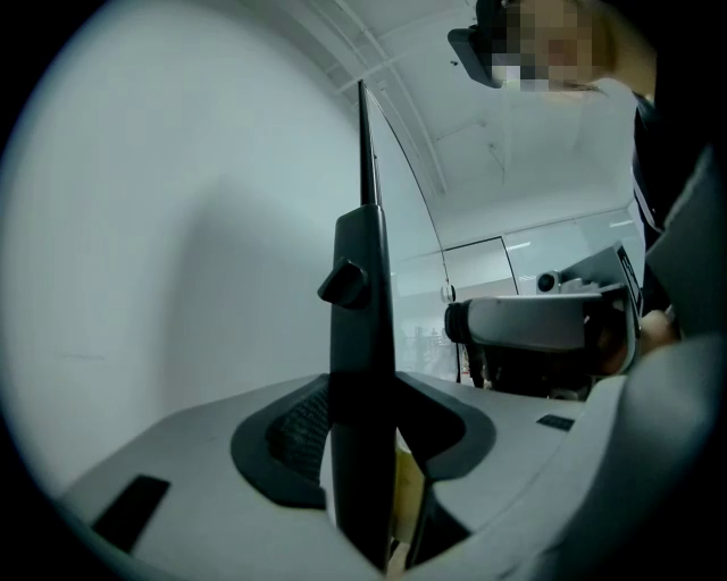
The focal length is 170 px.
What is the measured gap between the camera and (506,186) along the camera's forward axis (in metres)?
1.872

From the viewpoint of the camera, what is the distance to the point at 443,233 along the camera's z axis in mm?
2392

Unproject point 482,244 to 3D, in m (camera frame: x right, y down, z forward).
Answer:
(1.704, -0.628, 2.117)

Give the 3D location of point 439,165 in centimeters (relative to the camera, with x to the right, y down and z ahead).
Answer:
(103.0, -166.9, 190.6)

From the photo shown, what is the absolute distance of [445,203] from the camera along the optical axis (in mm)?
2379

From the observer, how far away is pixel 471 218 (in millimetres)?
2183

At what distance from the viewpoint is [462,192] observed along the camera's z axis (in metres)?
2.219

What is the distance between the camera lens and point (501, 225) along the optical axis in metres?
1.959

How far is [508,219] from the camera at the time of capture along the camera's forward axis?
75.09 inches

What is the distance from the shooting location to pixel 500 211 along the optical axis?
1962mm

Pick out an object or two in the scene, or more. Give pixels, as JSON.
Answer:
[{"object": "knob", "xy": [343, 281]}]
